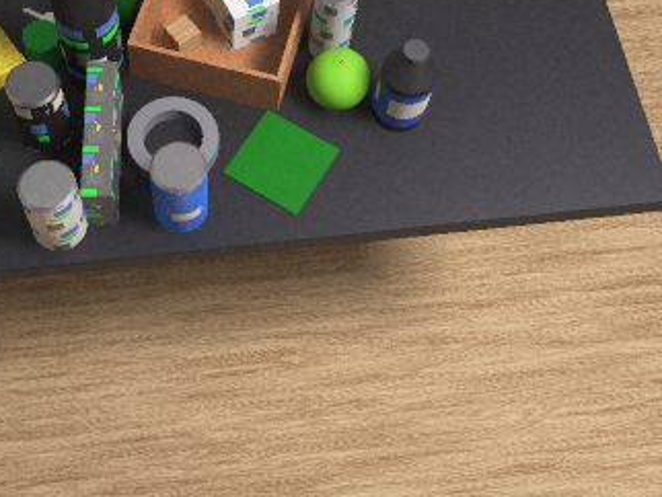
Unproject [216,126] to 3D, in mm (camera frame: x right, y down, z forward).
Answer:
(-143, -154, 1287)

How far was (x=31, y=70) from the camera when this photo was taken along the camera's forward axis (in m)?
1.180

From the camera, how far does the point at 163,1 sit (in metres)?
1.370

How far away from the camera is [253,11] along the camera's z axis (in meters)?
1.297

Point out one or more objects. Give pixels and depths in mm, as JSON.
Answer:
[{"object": "can", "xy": [334, 11], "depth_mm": 1255}, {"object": "bottle", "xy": [83, 5], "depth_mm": 1135}]

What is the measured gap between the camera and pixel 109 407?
1.835 m

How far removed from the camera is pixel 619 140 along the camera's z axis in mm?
1364

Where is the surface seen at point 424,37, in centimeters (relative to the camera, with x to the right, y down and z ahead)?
(12.5, -28.3, 139.6)

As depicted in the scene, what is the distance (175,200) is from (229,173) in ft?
0.460

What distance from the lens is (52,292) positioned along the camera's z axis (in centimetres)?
190.2

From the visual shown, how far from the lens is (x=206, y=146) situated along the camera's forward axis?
1.275 m

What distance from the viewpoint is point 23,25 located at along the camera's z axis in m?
1.343

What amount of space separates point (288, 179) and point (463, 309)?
0.771m
